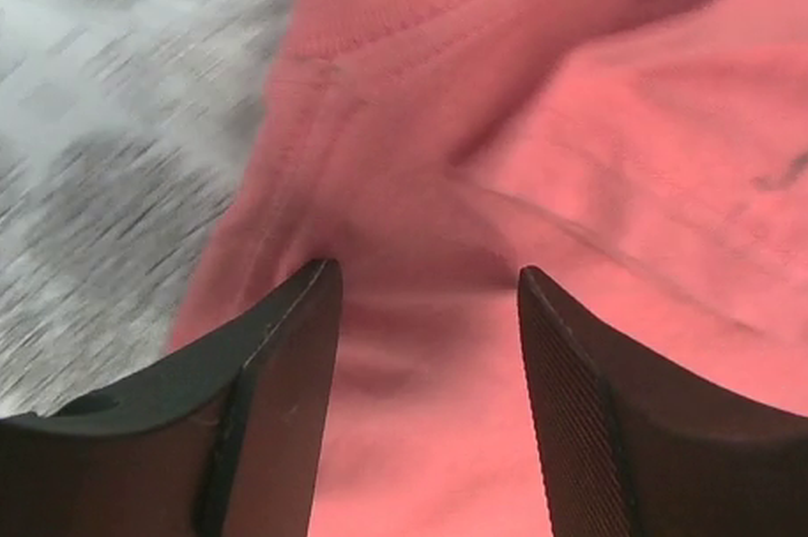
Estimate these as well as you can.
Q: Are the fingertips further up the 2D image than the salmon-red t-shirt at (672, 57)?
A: No.
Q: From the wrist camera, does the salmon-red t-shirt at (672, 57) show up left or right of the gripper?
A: Right.
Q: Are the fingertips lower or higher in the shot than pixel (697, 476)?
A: Higher.
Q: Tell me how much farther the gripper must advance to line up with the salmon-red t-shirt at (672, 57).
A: 2.5 centimeters.
